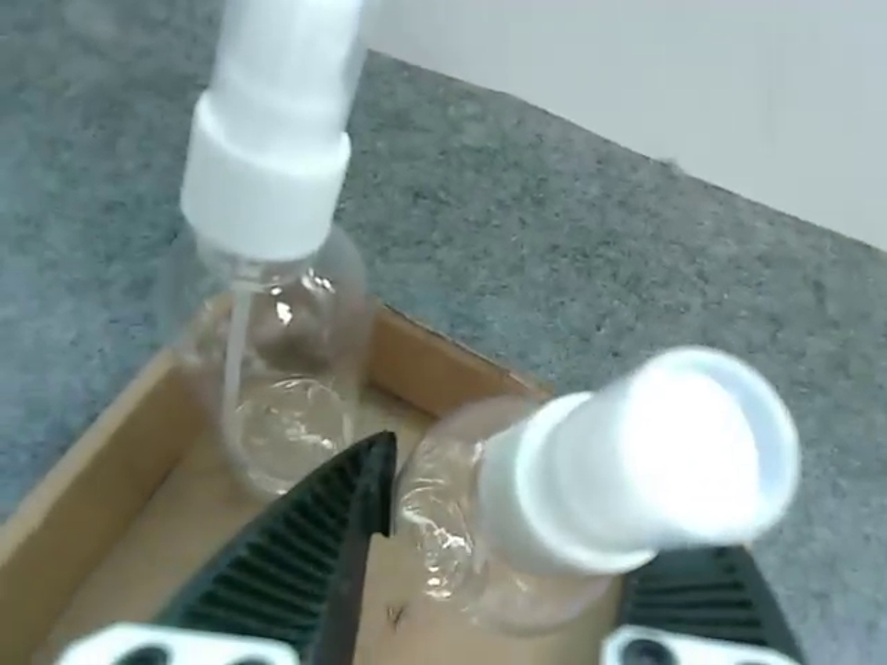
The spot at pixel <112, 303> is 0 inches above the floor.
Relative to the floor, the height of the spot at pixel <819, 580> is 0 inches.
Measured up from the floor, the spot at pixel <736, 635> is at 4 inches.
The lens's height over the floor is 8 inches.
